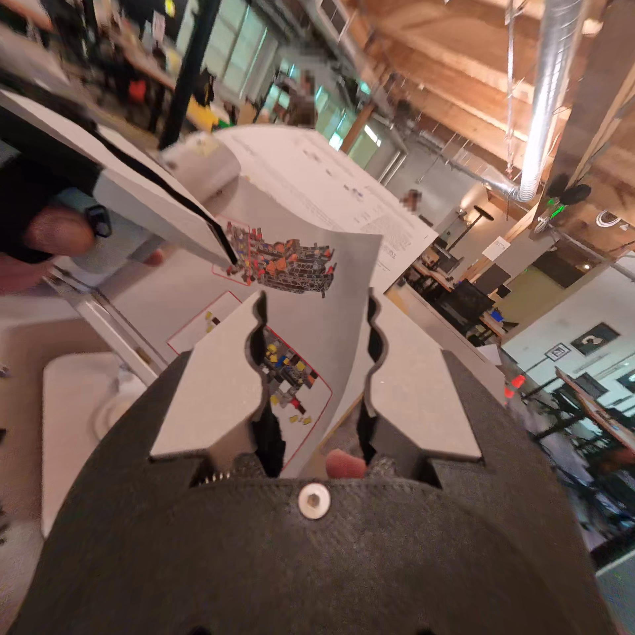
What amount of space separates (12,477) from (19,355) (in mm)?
148

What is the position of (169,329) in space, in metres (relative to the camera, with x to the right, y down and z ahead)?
(-0.132, 0.011, 0.237)

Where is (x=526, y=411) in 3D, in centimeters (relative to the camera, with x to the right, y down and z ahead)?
(337.6, 152.3, 431.3)

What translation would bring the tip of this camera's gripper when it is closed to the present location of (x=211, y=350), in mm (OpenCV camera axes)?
(-36, 26, -62)

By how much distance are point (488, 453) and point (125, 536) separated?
2.92 inches

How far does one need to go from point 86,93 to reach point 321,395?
14.378 ft

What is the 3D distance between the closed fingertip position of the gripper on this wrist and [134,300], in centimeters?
18.7

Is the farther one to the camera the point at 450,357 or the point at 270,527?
the point at 450,357

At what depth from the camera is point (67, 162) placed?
4.20 inches

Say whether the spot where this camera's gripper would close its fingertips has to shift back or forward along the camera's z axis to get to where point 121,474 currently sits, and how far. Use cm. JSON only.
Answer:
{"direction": "back", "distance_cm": 9.6}

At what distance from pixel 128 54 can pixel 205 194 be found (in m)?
4.457

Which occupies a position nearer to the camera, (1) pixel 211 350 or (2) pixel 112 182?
(1) pixel 211 350

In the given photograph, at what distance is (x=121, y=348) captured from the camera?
0.218m

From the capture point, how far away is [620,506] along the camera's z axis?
2.608 metres

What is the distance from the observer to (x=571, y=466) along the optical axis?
12.065ft

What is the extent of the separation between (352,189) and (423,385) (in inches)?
14.20

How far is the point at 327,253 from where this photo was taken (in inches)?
9.29

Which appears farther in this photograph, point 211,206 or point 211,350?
point 211,206

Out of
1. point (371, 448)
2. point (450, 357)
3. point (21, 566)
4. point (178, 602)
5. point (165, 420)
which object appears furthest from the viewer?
point (371, 448)

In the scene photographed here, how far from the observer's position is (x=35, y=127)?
9.8cm

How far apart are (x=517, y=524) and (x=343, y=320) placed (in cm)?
21.2

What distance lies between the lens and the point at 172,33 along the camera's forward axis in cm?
414.2

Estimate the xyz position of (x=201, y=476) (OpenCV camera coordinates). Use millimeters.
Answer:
(-26, 35, 59)

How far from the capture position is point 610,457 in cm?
268.8

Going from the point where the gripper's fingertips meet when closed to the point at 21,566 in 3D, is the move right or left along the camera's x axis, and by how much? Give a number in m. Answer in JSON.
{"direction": "left", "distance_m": 0.249}

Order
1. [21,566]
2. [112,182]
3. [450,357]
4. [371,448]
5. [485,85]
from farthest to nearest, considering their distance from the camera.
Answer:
[485,85], [371,448], [21,566], [112,182], [450,357]

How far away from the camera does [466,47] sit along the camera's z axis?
11.769 ft
